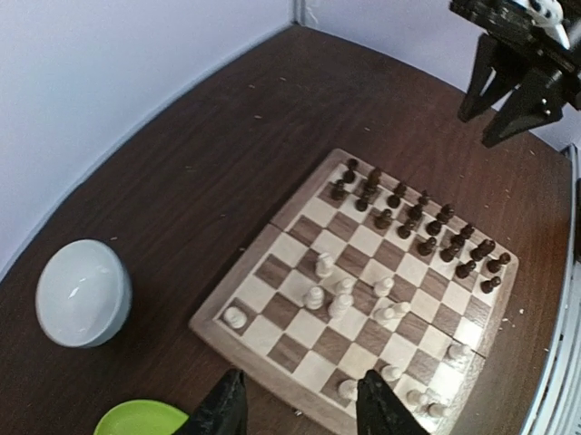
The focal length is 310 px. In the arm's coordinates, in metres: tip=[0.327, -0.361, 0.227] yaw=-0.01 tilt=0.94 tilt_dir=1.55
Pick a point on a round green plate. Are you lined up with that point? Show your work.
Round green plate: pixel (133, 417)
Going straight down, the gripper lands at: (298, 385)
Offset right in the image ≈ -0.171 m
Offset up in the image ≈ -0.053 m
Image right, in the arm's axes = (cos(yaw), sin(yaw)) = (cos(-0.01), sin(-0.01)) = (1.000, -0.010)
Image up, in the arm's axes = (-sin(yaw), cos(yaw)) = (0.010, 1.000)
Move = offset right × image right + offset up × image up = -0.171 × (1.000, -0.010) + (-0.053) × (0.010, 1.000) = (-0.172, -0.051) m
New position = tip + move = (0.327, -0.361) + (-0.172, -0.051) = (0.155, -0.412) m
Distance to move = √((-0.172)² + (-0.051)²) = 0.179 m
Lined up (within 0.02 m)? 0.179 ≥ 0.02, so no
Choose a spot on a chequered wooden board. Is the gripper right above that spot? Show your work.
Chequered wooden board: pixel (313, 351)
Going straight down, the gripper lands at: (298, 385)
Offset right in the image ≈ 0.015 m
Offset up in the image ≈ 0.033 m
Image right, in the arm's axes = (cos(yaw), sin(yaw)) = (cos(-0.01), sin(-0.01)) = (1.000, -0.010)
Image up, in the arm's axes = (-sin(yaw), cos(yaw)) = (0.010, 1.000)
Move = offset right × image right + offset up × image up = 0.015 × (1.000, -0.010) + 0.033 × (0.010, 1.000) = (0.015, 0.033) m
New position = tip + move = (0.327, -0.361) + (0.015, 0.033) = (0.342, -0.328) m
Distance to move = √(0.015² + 0.033²) = 0.036 m
Lined up (within 0.02 m)? 0.036 ≥ 0.02, so no
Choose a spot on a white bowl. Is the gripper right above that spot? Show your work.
White bowl: pixel (83, 290)
Going straight down, the gripper lands at: (298, 385)
Offset right in the image ≈ -0.252 m
Offset up in the image ≈ 0.078 m
Image right, in the arm's axes = (cos(yaw), sin(yaw)) = (cos(-0.01), sin(-0.01)) = (1.000, -0.010)
Image up, in the arm's axes = (-sin(yaw), cos(yaw)) = (0.010, 1.000)
Move = offset right × image right + offset up × image up = -0.252 × (1.000, -0.010) + 0.078 × (0.010, 1.000) = (-0.251, 0.081) m
New position = tip + move = (0.327, -0.361) + (-0.251, 0.081) = (0.076, -0.280) m
Distance to move = √((-0.251)² + 0.081²) = 0.264 m
Lined up (within 0.02 m)? 0.264 ≥ 0.02, so no
